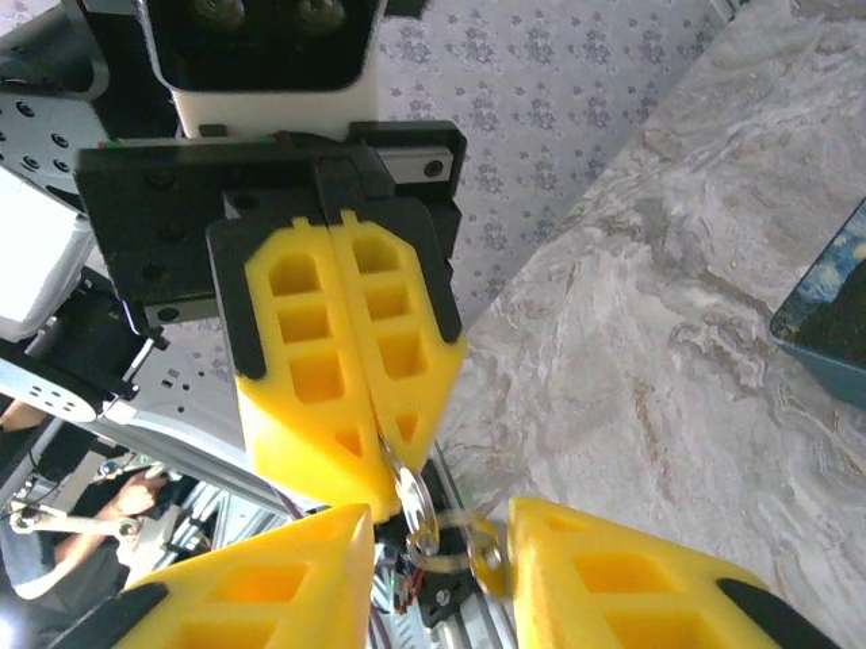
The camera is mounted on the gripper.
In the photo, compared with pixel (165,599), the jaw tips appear higher.
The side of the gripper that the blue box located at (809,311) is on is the right.
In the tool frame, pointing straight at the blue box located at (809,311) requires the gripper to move down.
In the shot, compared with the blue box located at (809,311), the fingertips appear lower.
